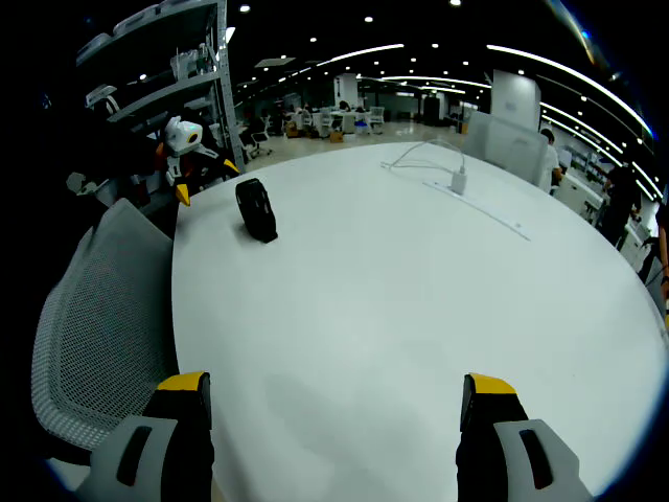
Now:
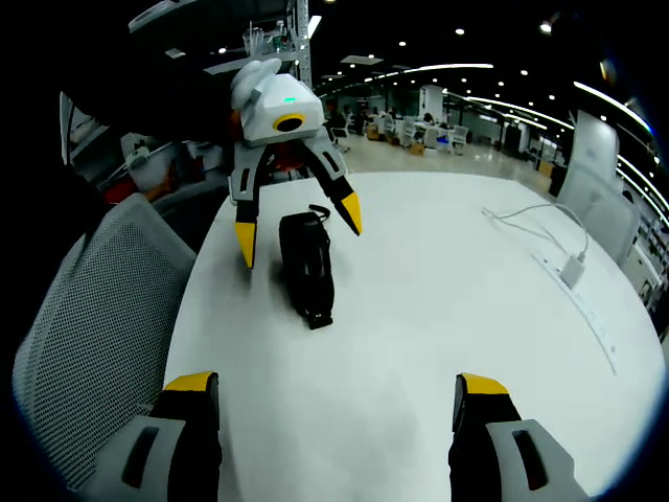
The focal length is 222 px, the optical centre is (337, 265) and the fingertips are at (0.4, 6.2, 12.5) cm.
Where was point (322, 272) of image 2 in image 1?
[266, 208]
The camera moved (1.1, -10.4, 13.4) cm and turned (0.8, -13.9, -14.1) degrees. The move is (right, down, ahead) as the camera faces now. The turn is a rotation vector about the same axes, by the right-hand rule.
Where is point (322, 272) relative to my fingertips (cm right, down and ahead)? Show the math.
Match in image 1: (266, 208)
Lens distortion: too large to triangulate
Estimated depth ≈ 20.6 cm
Right of the camera = (x - centre x) * depth / focal length = (322 - 337) * 20.6 / 222 = -1.4 cm
Down from the camera = (y - centre y) * depth / focal length = (272 - 265) * 20.6 / 222 = 0.6 cm
From the fingertips = (right, down, depth) - fingertips = (-1.4, 0.6, 20.6) - (0.4, 6.2, 12.5) = (-1.8, -5.6, 8.1) cm
Between the fingers? no
